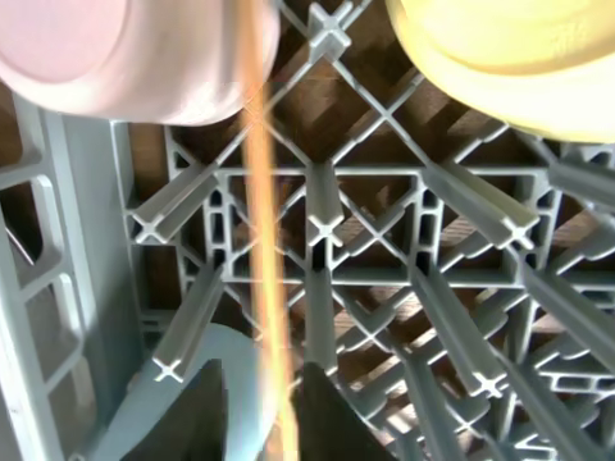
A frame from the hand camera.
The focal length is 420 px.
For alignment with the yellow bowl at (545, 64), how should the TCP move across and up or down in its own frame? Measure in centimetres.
Right 6.7 centimetres and up 6.6 centimetres
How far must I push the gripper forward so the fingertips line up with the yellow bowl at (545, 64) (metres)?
0.033 metres
